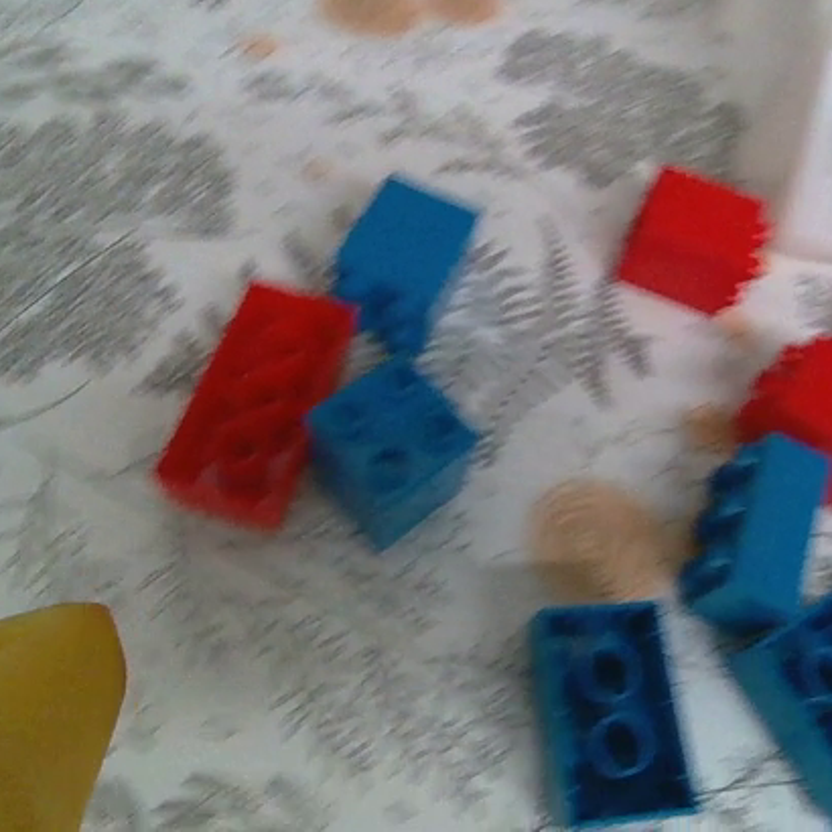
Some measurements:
Are my finger tips less than 3 inches off from the blue lego at (741, 583)? Format: JSON
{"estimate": false}
Which way is the blue four-stud brick at (402, 252) from the fingertips, left or right, and how far (inches)? Format: JSON Use signs: + is left.
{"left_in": 1.2}
The blue four-stud brick at (402, 252) — how far ahead of the fingertips along the approach axis (inches)? Format: JSON
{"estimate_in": 5.9}
